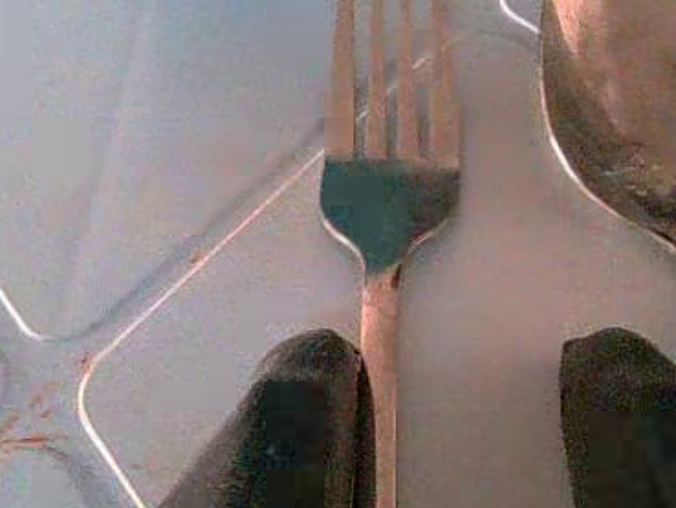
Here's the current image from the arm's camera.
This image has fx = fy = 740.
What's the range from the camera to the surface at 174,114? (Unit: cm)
It's about 14.5cm away.

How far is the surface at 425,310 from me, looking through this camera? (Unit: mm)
Somewhere near 111mm.

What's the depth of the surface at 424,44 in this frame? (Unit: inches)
That's 5.6in.

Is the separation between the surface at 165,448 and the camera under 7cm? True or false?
False

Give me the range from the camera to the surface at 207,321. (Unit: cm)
That's 11.6cm.

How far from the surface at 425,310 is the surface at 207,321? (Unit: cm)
~3.4cm

